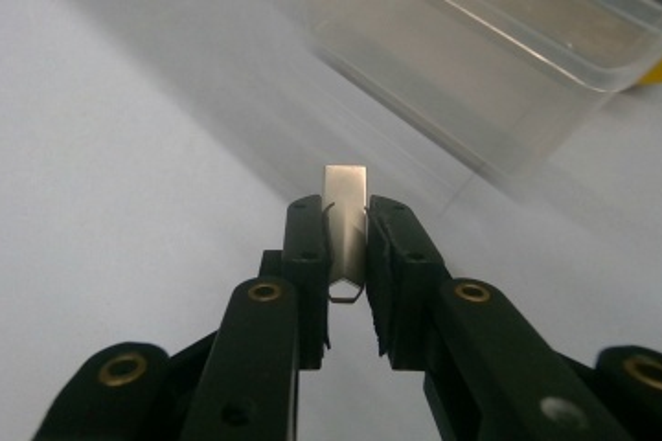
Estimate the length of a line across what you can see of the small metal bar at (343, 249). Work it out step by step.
True size ≈ 4.1 cm
Edges: (343, 166), (343, 302)
Apparent size = 302 - 166 = 136 px
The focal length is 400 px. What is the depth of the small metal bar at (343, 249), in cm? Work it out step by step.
Depth = focal length · true size / apparent size = 400 · 4.1 / 136 = 12.1 cm
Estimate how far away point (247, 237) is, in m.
0.172
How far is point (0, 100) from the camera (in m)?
0.204
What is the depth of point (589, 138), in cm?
18.2
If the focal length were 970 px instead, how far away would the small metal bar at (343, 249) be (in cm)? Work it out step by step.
Depth = focal length · true size / apparent size = 970 · 4.1 / 136 = 29.2 cm
